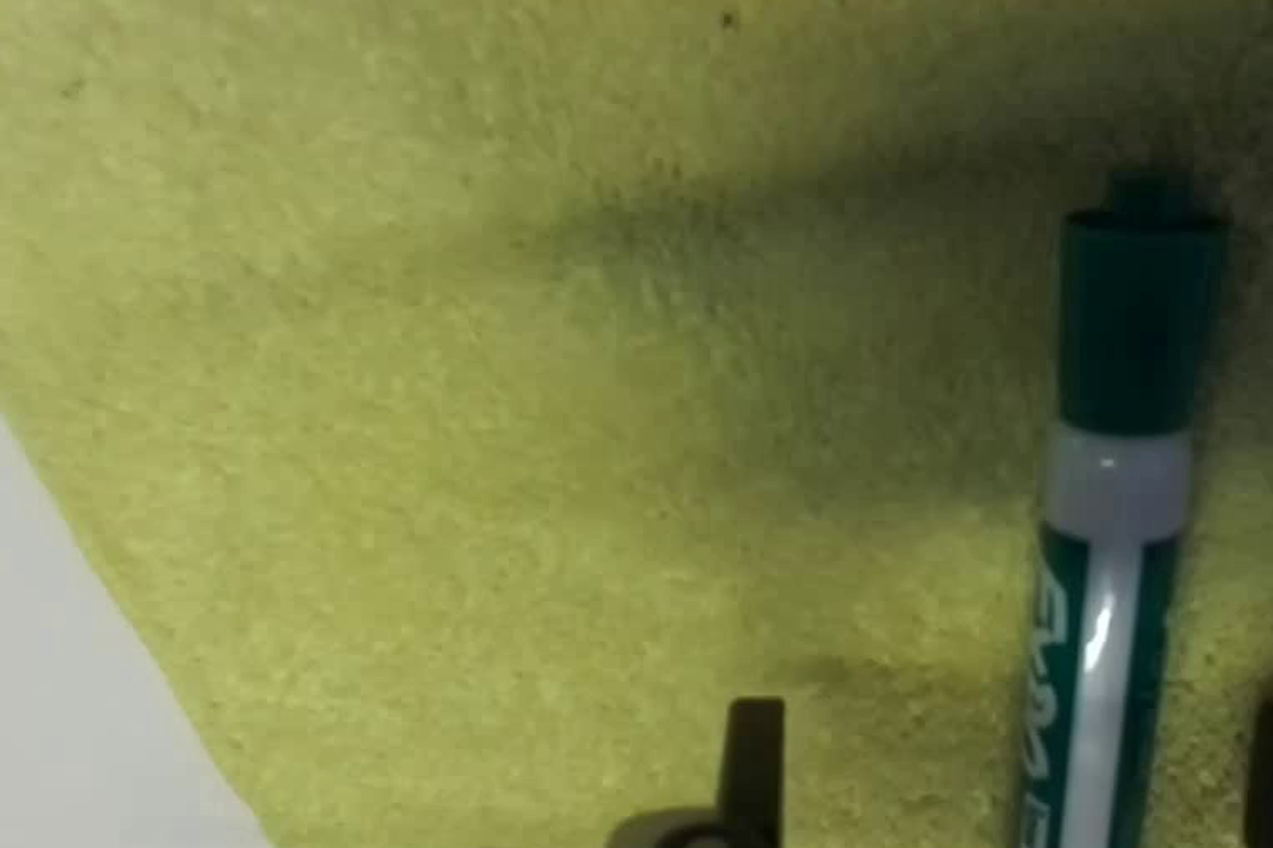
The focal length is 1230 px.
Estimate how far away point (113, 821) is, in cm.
23.5
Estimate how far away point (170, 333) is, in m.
0.180
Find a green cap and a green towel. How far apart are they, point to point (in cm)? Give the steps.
Green cap: at (1137, 246), depth ~ 13.0 cm
Green towel: at (496, 296), depth ~ 16.6 cm
Gap across the image ~ 7.6 cm
Depth gap = 16.6 - 13.0 = 3.6 cm
Straight-line distance = sqrt(gap across the image**2 + depth gap**2) = sqrt(7.6**2 + 3.6**2) = 8.4 cm
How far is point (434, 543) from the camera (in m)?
0.187
